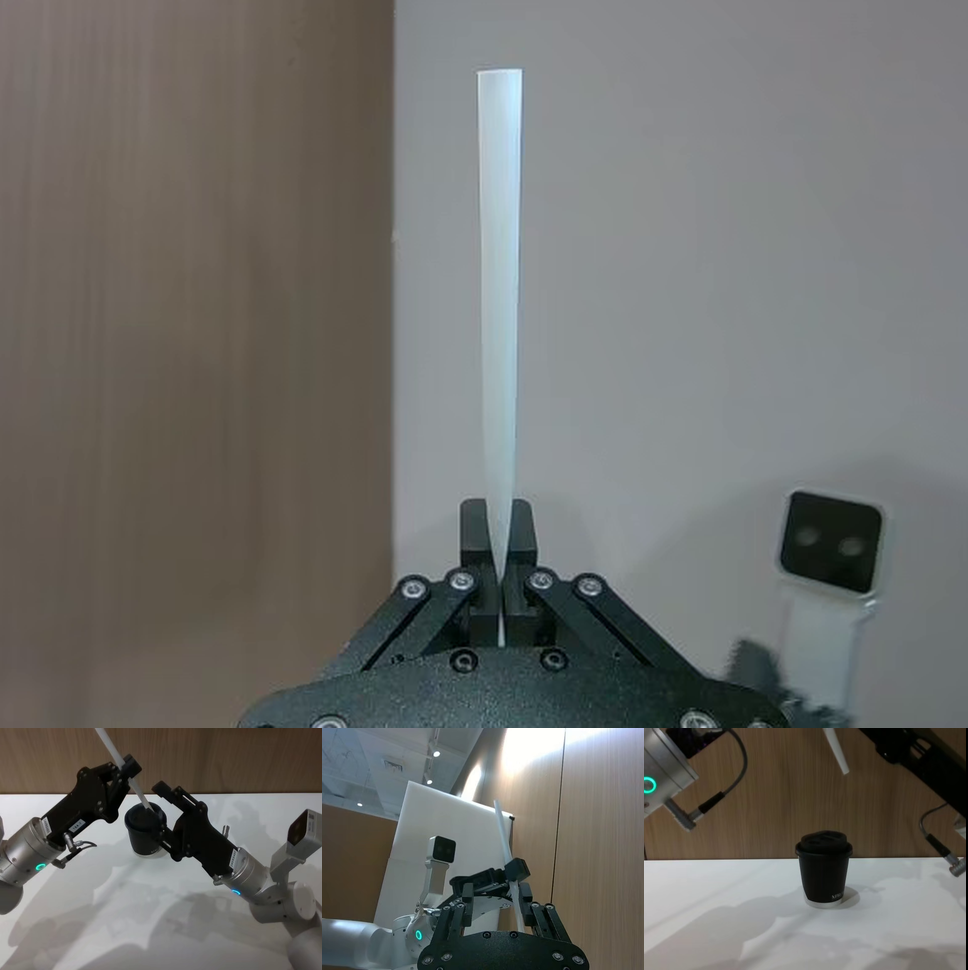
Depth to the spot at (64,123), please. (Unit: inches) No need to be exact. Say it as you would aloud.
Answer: Eighteen inches.
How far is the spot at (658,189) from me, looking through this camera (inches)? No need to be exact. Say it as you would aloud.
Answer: Twenty-five inches.
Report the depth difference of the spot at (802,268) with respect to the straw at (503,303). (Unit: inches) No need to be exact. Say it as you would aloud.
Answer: Seventeen inches.
